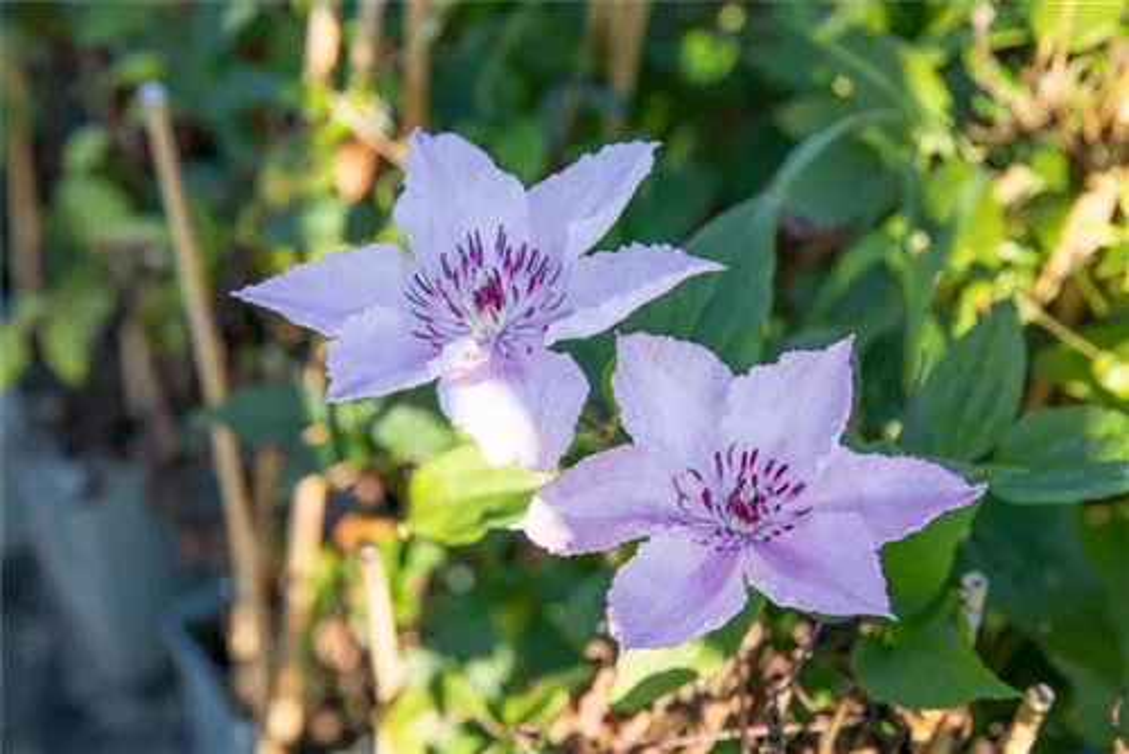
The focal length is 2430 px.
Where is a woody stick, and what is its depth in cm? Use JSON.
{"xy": [213, 396], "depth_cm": 94.6}
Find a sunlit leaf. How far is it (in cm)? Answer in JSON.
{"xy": [466, 495], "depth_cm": 68.2}
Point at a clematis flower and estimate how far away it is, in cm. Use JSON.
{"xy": [484, 294], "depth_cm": 61.1}
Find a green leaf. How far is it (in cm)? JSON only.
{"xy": [746, 262], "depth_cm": 67.3}
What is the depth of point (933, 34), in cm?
79.1
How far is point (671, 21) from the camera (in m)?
1.02
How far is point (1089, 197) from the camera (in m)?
0.75
